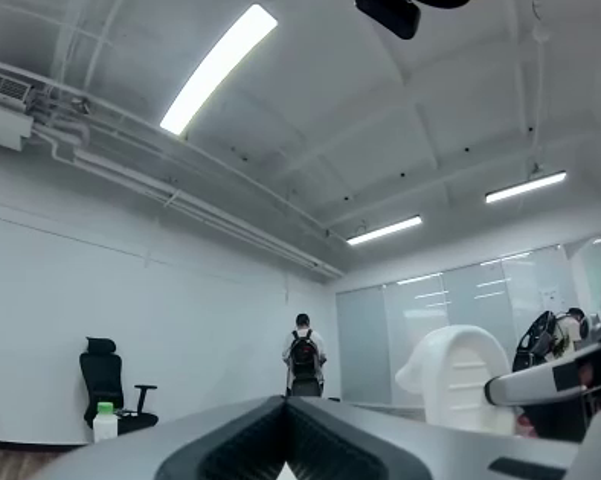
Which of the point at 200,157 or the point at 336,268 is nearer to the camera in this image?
the point at 200,157

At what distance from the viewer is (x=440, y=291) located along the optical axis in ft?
12.92

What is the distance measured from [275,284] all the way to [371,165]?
263.6 cm

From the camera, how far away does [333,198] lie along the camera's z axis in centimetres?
448.5

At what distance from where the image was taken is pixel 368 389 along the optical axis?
3941 millimetres

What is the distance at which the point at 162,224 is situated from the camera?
278.1 centimetres

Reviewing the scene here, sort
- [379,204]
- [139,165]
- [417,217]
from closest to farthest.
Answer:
1. [139,165]
2. [417,217]
3. [379,204]

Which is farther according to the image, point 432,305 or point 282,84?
point 432,305

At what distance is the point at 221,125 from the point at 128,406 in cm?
357.7

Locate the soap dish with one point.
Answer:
[466, 375]

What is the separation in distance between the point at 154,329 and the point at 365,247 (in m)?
4.48

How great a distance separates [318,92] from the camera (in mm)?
2688

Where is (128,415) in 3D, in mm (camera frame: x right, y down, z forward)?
(-1624, 1578, 1414)

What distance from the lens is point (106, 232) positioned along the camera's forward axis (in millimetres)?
2143

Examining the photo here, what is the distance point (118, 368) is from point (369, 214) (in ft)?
15.88

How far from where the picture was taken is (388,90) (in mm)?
2658

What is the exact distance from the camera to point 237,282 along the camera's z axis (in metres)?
3.45

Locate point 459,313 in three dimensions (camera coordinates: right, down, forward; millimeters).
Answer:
(2896, 1193, 3575)
